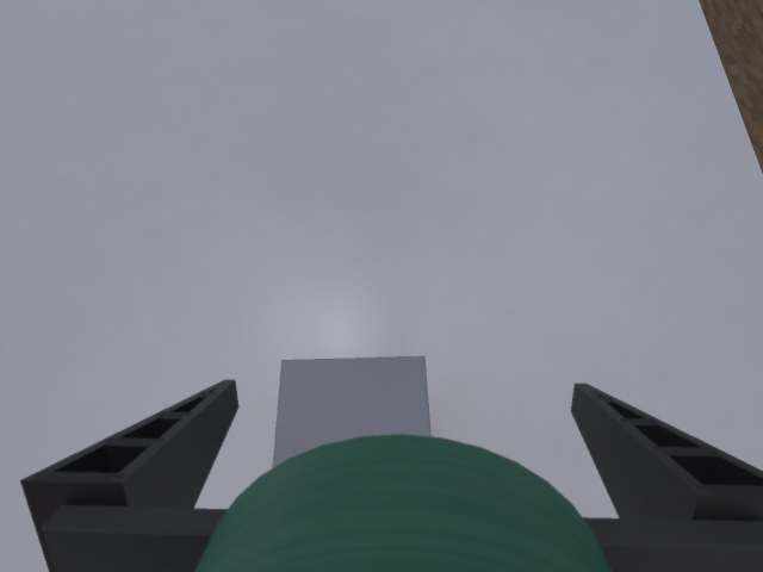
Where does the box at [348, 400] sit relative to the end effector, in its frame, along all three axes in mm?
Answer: left by 21, down by 24, forward by 34
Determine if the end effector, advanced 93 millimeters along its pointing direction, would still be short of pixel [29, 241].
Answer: Yes
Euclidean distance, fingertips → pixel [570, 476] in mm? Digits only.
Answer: 133
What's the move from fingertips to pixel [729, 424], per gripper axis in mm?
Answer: right by 170, down by 65, forward by 85
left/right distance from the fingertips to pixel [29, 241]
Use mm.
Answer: left by 241
